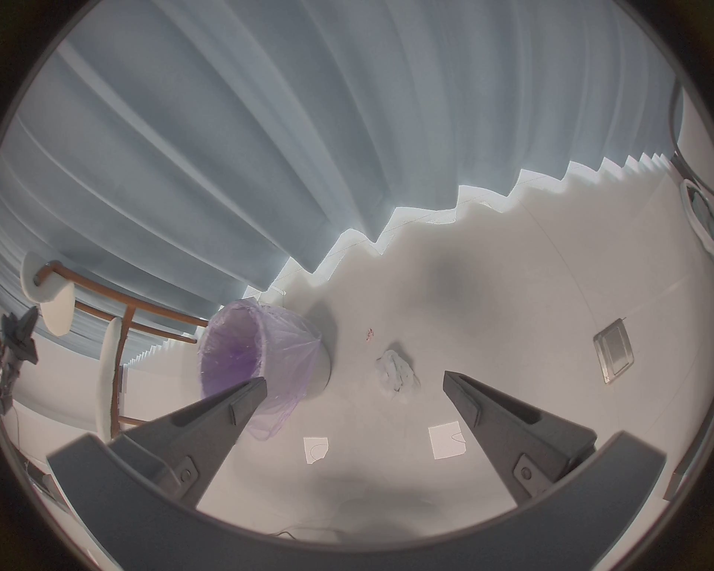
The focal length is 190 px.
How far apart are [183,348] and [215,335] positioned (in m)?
0.695

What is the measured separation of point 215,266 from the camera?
476mm

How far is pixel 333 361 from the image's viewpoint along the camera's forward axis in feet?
1.551

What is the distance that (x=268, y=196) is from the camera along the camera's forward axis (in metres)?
0.379

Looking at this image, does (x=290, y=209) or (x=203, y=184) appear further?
(x=290, y=209)

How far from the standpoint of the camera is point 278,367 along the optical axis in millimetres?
287

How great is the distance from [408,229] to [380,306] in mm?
244

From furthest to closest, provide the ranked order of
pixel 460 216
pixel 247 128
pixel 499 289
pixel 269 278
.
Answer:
pixel 269 278, pixel 460 216, pixel 499 289, pixel 247 128

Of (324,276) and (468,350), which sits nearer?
(468,350)

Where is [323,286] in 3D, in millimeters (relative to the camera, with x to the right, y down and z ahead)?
(-103, -2, 577)

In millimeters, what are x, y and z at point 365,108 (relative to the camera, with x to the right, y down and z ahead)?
(15, -309, 260)

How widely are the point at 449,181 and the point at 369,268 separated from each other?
309mm

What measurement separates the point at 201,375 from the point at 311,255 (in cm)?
42.6

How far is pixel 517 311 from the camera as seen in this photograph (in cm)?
34.5

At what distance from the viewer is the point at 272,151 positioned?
0.330 m

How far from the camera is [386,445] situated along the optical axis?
13.02 inches

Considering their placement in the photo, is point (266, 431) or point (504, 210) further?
point (504, 210)

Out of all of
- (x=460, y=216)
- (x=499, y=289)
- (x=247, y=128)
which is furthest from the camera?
(x=460, y=216)

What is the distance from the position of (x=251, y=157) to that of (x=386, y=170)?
29.3cm

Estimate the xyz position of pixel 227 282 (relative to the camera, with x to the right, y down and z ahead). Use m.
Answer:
(-0.478, -0.015, 0.629)

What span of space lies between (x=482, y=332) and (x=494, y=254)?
203 mm

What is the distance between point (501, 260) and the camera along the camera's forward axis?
0.404 m

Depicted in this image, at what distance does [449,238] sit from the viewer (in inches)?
18.95
